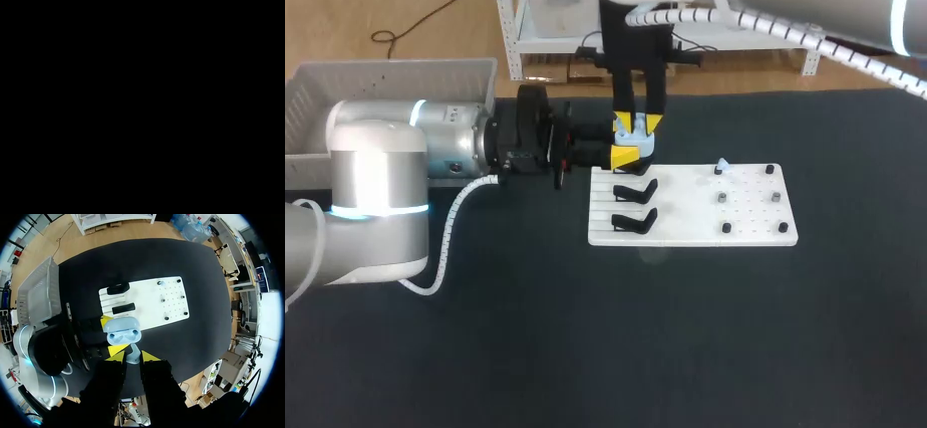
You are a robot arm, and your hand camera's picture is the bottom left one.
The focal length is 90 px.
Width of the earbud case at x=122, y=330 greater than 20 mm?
Yes
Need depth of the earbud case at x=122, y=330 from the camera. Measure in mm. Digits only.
117
